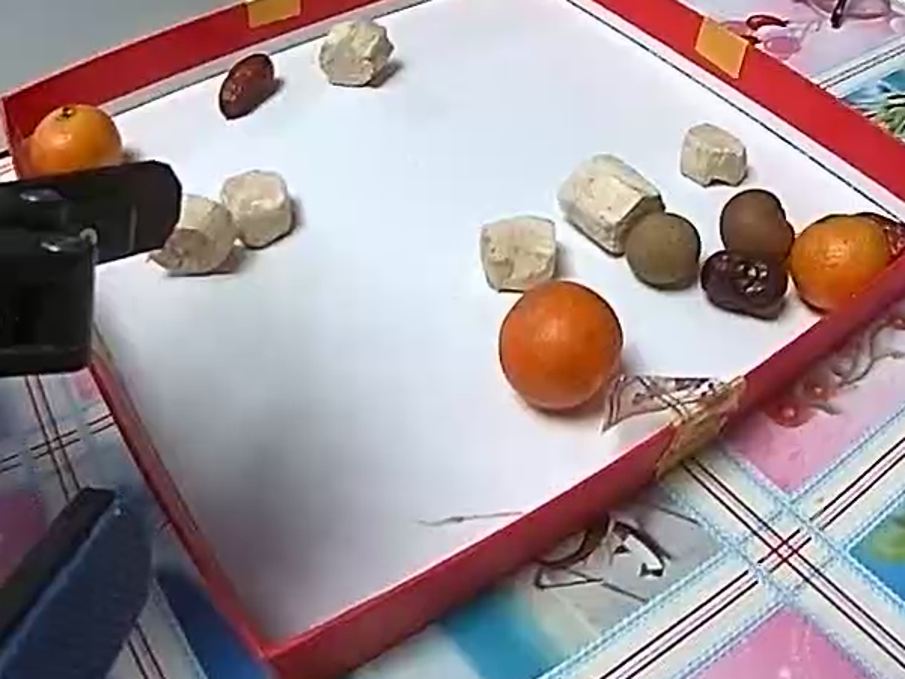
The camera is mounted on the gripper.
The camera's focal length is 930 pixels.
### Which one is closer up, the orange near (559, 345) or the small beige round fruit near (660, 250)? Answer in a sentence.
Comparing how far the orange near (559, 345) and the small beige round fruit near (660, 250) are from the camera, the nearer is the orange.

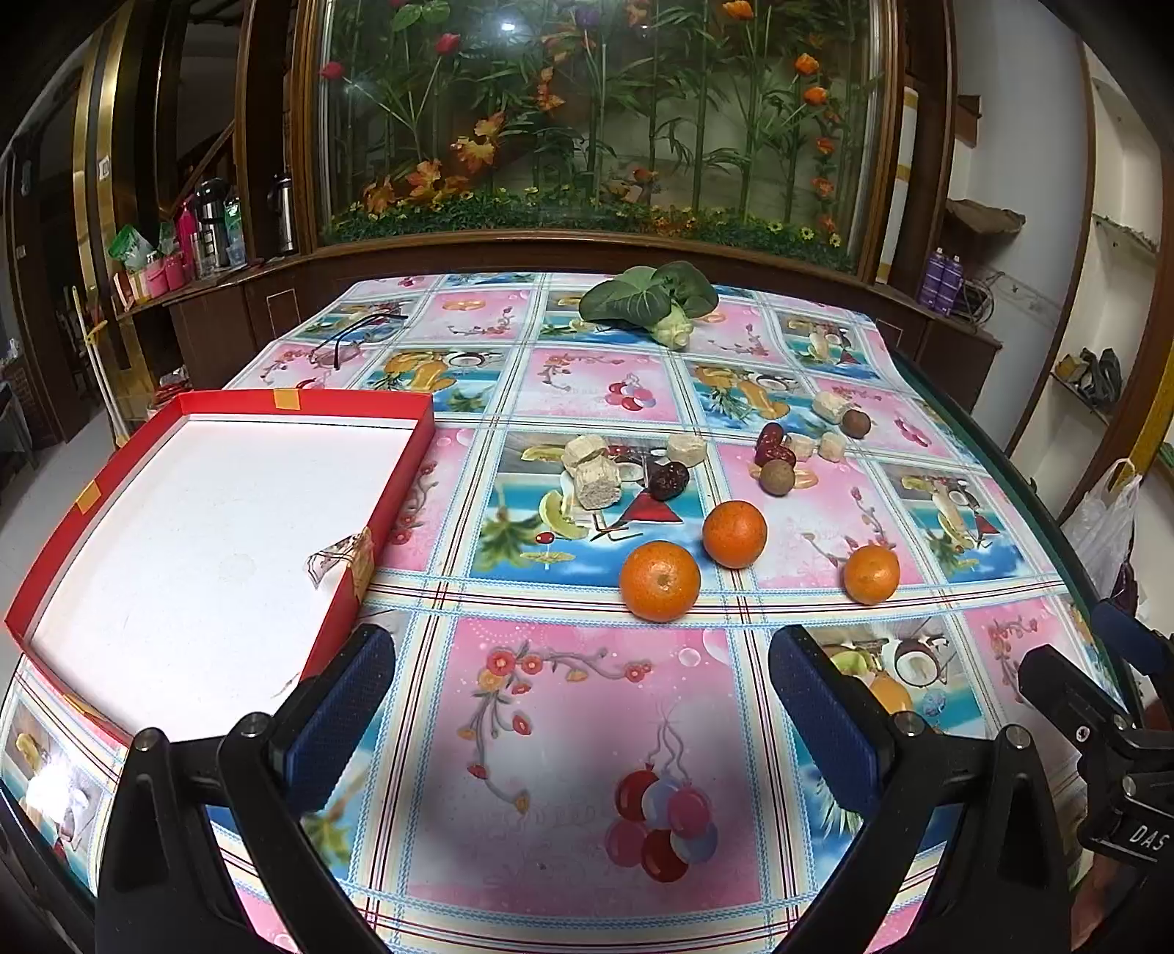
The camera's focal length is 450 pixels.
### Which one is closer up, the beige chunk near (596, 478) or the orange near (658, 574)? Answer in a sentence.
Comparing how far the beige chunk near (596, 478) and the orange near (658, 574) are from the camera, the nearer is the orange.

